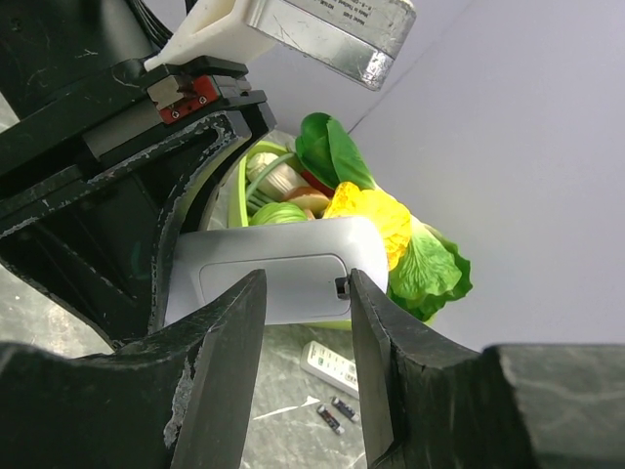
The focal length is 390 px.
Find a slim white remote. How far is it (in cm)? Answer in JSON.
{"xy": [322, 362], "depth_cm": 50.0}
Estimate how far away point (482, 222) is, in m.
0.67
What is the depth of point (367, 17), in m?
0.10
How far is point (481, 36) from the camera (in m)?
0.69
